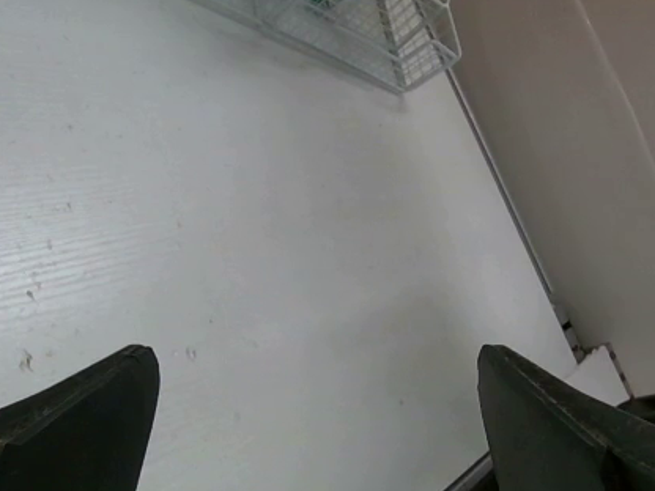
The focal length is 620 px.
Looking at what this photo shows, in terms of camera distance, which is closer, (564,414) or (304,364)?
(564,414)

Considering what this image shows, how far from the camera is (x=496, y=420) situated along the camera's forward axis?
12.9cm

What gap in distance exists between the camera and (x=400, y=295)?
511 mm

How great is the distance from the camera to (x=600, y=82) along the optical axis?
0.712 metres

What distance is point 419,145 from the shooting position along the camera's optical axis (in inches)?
24.82

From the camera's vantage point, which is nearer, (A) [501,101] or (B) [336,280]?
(B) [336,280]

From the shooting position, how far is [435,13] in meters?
0.775

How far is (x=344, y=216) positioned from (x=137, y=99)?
7.12 inches

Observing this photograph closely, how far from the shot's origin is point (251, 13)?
524 millimetres

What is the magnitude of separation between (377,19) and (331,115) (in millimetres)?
187

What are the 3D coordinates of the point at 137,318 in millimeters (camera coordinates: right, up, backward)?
(-104, -41, -339)

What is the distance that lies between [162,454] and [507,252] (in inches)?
18.35

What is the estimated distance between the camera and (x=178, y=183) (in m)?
0.399

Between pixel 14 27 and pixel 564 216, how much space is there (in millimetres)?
623

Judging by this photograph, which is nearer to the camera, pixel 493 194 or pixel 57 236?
pixel 57 236

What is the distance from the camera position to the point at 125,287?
342 millimetres

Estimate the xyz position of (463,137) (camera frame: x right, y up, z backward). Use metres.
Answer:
(0.155, 0.122, -0.706)

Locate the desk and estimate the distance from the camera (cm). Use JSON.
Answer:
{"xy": [147, 188], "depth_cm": 38.0}
